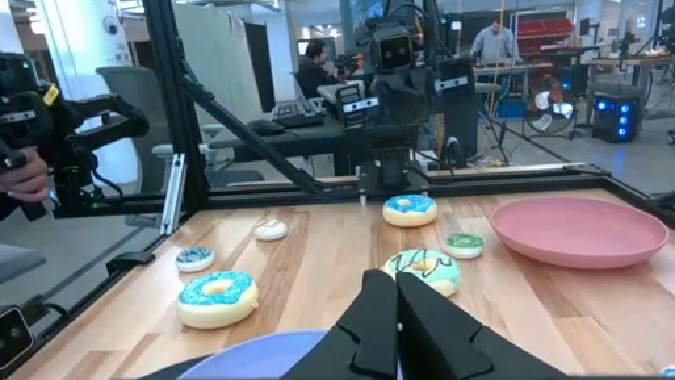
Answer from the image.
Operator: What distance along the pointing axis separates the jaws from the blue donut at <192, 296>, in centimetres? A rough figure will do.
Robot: Around 27 cm
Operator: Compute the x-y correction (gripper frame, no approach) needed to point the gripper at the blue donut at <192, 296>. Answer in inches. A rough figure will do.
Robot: 7 in left and 7 in down
